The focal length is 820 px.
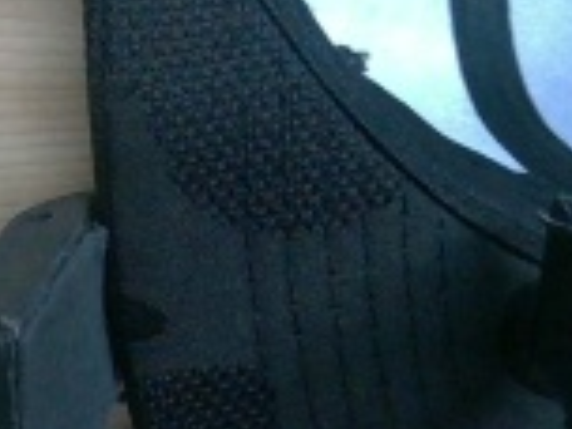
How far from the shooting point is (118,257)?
95mm

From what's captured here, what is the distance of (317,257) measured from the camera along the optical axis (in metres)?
0.095

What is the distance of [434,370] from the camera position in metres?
0.097

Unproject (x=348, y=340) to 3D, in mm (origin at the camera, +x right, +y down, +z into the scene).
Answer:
(7, 15, 96)

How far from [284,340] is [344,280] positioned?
0.033 feet

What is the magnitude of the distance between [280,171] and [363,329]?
2.1 centimetres

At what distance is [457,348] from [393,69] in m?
0.102

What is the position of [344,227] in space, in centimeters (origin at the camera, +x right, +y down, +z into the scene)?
(0.7, 0.2, 9.5)

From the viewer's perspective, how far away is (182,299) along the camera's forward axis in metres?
0.096

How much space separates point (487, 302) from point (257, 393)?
2.9 cm

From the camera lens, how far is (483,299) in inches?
3.85

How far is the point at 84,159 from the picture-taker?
0.152 metres

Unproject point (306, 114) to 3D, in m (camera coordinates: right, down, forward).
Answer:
(0.002, -0.011, 0.094)

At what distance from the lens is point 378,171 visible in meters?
0.094

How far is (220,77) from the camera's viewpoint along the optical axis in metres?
0.093

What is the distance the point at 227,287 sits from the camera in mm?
96
